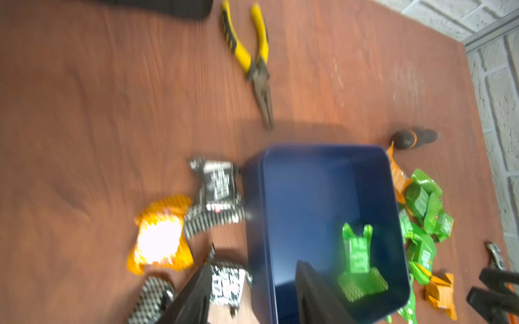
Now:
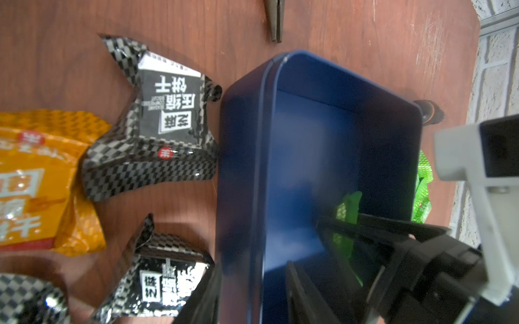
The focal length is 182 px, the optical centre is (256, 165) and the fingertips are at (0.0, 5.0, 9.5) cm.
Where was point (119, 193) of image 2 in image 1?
[197, 234]
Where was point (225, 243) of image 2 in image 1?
[252, 259]
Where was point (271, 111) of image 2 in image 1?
[264, 184]
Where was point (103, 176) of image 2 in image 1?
[191, 226]
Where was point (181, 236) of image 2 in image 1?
[229, 255]
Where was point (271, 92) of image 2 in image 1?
[262, 173]
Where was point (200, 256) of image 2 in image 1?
[241, 267]
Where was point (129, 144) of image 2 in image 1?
[202, 207]
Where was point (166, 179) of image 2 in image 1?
[218, 224]
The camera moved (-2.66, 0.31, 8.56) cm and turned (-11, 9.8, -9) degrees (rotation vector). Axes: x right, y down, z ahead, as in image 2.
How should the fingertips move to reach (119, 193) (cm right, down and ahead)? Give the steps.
Same point in image 1: (197, 234)
Lens distortion: small
Corrected for the turn = (197, 234) rotated by (11, -9.8, 9) degrees = (156, 187)
Parallax in x = 156 - 119 = 37 px
Pixels from centre = 156 - 256 = -100 px
Depth = (focal length * move right - pixels from centre * move ahead) / parallax = (182 * (-2.66) - (-100) * 8.56) / 37 = (-484.12 - (-856)) / 37 = 371.88 / 37 = 10.1 cm
Right of the camera: about -7.6 cm
Down from the camera: about 1.4 cm
Offset = (right, down, depth) - fingertips = (-7.6, 1.4, 10.1) - (0.0, 5.0, 9.5) = (-7.6, -3.6, 0.6) cm
Would the fingertips close on that exact spot? no
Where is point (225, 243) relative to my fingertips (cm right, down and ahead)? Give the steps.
Same point in image 1: (252, 259)
Lens distortion: small, but non-square pixels can throw off triangulation
Depth by eye: about 12.0 cm
Right of the camera: about -2.1 cm
Down from the camera: about 4.8 cm
Offset = (right, down, depth) - fingertips = (-2.1, 4.8, 12.0) - (0.0, 5.0, 9.5) = (-2.1, -0.2, 2.5) cm
Would the fingertips close on that exact spot? no
